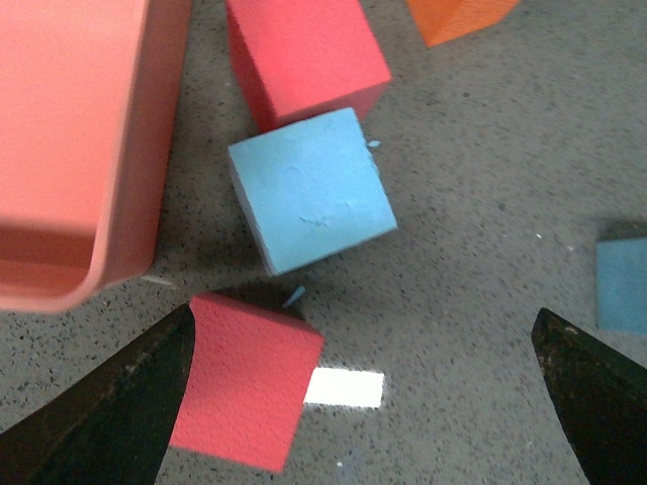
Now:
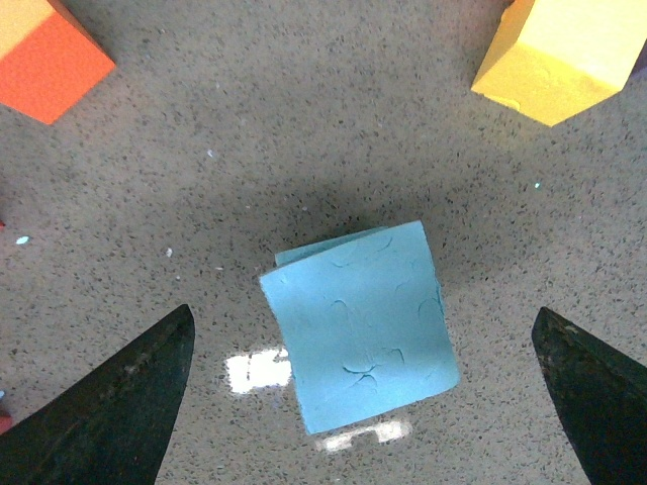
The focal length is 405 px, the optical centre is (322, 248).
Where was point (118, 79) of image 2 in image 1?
[496, 34]
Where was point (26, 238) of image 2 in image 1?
[377, 143]
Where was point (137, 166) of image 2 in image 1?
[494, 117]
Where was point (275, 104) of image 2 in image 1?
[616, 112]
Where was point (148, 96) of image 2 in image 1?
[517, 60]
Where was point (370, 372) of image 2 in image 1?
moved
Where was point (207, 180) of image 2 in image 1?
[549, 154]
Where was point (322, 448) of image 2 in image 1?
hidden
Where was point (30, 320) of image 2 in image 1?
hidden
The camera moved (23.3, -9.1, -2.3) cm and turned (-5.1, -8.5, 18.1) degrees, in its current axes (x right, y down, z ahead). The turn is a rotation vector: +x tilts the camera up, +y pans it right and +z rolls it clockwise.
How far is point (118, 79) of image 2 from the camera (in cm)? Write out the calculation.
In image 1: (496, 34)
Lens distortion: small
With the camera's turn undone = (496, 34) rotated by (5.1, 8.5, -18.1) degrees = (491, -92)
Disparity in x = 491 - 118 = 373 px
Pixels from centre = 491 - 322 = 169 px
Depth = (focal length * move right - pixels from centre * move ahead) / disparity = (405 * 23.3 - 169 * (-2.3)) / 373 = (9436.5 - (-388.7)) / 373 = 9825.2 / 373 = 26.3 cm
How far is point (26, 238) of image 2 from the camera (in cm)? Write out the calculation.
In image 1: (377, 143)
Lens distortion: small
With the camera's turn undone = (377, 143) rotated by (5.1, 8.5, -18.1) degrees = (398, 78)
Disparity in x = 398 - 26 = 372 px
Pixels from centre = 398 - 322 = 76 px
Depth = (focal length * move right - pixels from centre * move ahead) / disparity = (405 * 23.3 - 76 * (-2.3)) / 372 = (9436.5 - (-174.8)) / 372 = 9611.3 / 372 = 25.8 cm
